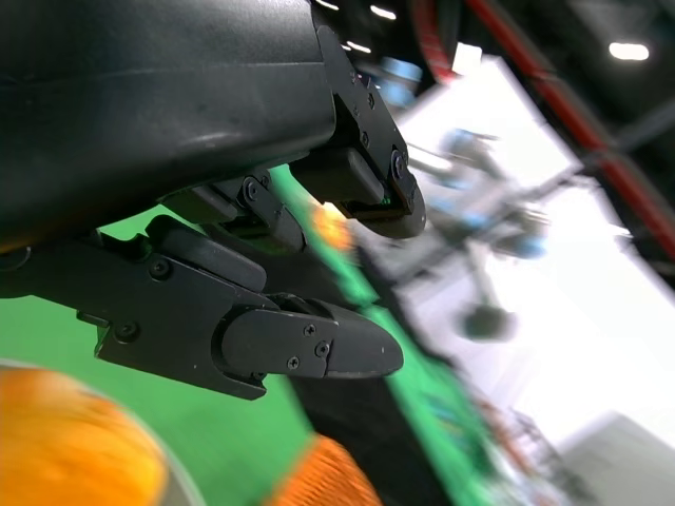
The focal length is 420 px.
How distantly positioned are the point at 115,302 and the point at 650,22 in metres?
3.229

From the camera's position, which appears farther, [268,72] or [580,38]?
[580,38]

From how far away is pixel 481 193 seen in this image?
1.572m

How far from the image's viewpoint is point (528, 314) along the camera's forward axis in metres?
1.766

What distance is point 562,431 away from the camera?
173.6 cm

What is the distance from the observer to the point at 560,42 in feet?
9.647

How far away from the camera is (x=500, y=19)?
3044 mm

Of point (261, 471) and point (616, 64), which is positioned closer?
point (261, 471)

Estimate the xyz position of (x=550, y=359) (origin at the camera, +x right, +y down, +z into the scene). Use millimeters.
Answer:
(874, 449, 1748)

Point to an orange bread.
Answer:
(63, 448)

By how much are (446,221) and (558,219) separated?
26.09 inches

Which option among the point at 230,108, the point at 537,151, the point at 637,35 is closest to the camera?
the point at 230,108

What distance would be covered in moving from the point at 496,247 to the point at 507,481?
92.6 cm

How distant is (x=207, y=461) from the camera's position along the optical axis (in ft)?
1.156

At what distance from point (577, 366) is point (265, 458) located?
5.599ft

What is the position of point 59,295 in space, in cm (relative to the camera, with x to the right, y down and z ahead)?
(-6.0, 0.9, 8.7)

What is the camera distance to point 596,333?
172.2 cm

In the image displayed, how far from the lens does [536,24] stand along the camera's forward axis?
300.3cm
